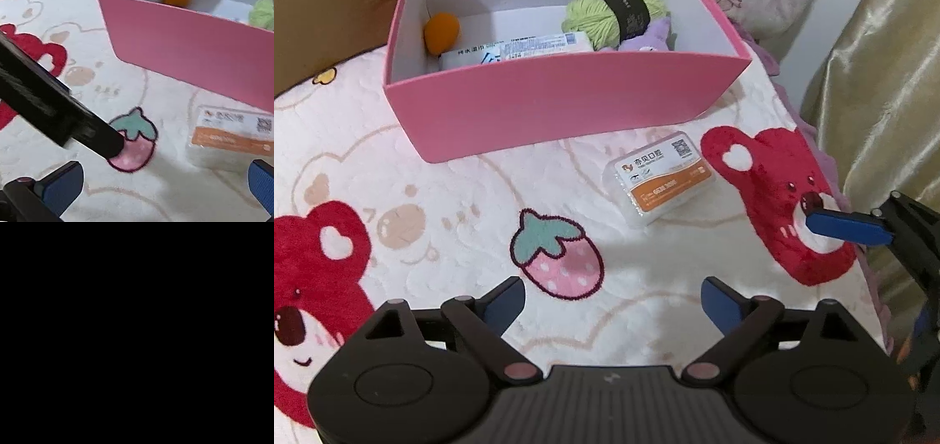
From the viewpoint of this photo, the spot at 52,16 is 522 mm away.
Taking depth into account, the spot at 162,184 and the spot at 115,11 are 204 mm apart.
The camera is separated from the spot at 178,145 by 309 mm.
